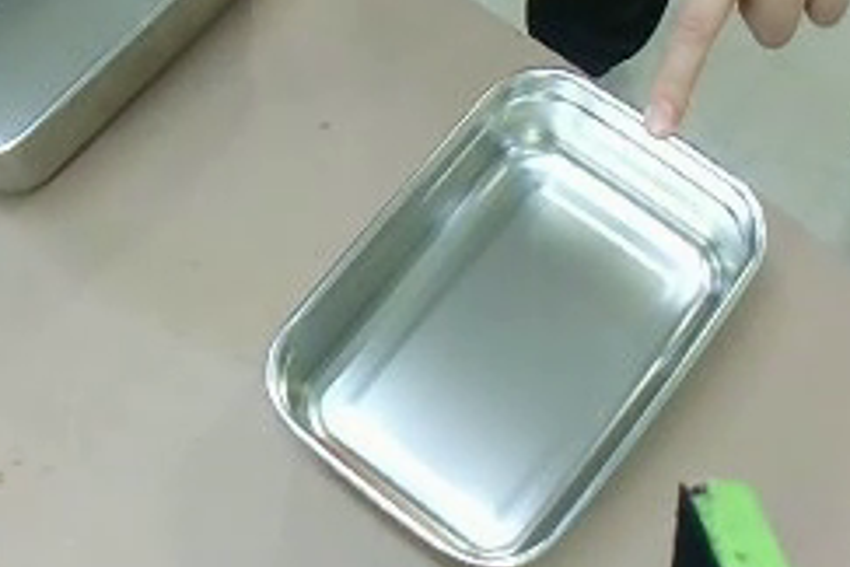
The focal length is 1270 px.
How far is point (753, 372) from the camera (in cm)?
49.1
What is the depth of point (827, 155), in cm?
146.9
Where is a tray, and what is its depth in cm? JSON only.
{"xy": [487, 351], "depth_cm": 51.2}
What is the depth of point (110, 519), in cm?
49.5
